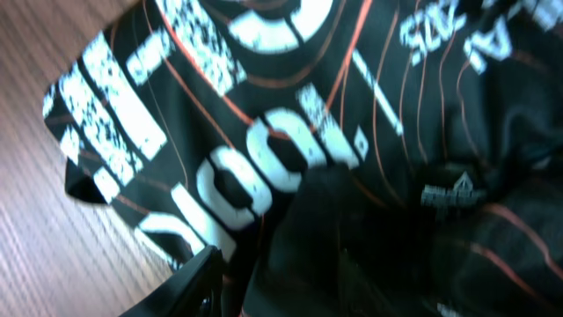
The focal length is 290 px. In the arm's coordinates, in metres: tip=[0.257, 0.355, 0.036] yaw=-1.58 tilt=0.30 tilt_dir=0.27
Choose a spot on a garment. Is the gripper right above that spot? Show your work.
Garment: at (223, 95)
Going straight down, the gripper lands at: (279, 258)
Error right in the picture ≈ -0.019 m
Error up in the picture ≈ 0.055 m
Picture right, in the arm's axes = (cos(yaw), sin(yaw)) = (cos(-1.58), sin(-1.58)) = (-0.009, -1.000)
Picture up, in the arm's axes = (-sin(yaw), cos(yaw)) = (1.000, -0.009)
Move = error right · picture right + error up · picture up = -0.019 · (-0.009, -1.000) + 0.055 · (1.000, -0.009) = (0.055, 0.019) m
New position = tip + move = (0.257, 0.355) + (0.055, 0.019) = (0.312, 0.374) m
Distance to move = √(0.055² + 0.019²) = 0.058 m
Lined up (within 0.02 m)? 0.058 ≥ 0.02, so no
